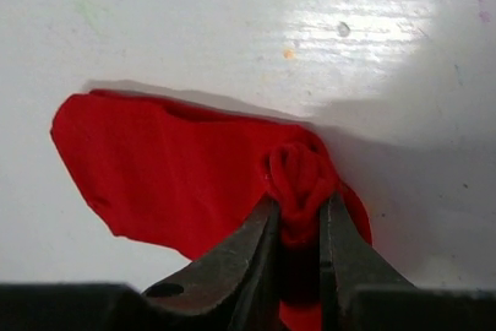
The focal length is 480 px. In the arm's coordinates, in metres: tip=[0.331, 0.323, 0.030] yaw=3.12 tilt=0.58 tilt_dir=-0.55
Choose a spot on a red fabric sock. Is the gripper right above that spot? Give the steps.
Red fabric sock: pixel (170, 172)
Spot straight below the gripper: (328, 174)
Offset right in the picture ≈ -0.067 m
Offset up in the picture ≈ -0.017 m
Picture right, in the arm's axes = (cos(yaw), sin(yaw)) = (cos(3.12), sin(3.12)) = (-1.000, 0.022)
Picture up, in the arm's axes = (-sin(yaw), cos(yaw)) = (-0.022, -1.000)
Move = offset right × picture right + offset up × picture up = -0.067 × (-1.000, 0.022) + (-0.017) × (-0.022, -1.000) = (0.067, 0.016) m
Target = tip + move = (0.331, 0.323) + (0.067, 0.016) = (0.398, 0.339) m
Length of the move = √(0.067² + 0.016²) = 0.069 m
Lined up (within 0.02 m)? 0.069 ≥ 0.02, so no
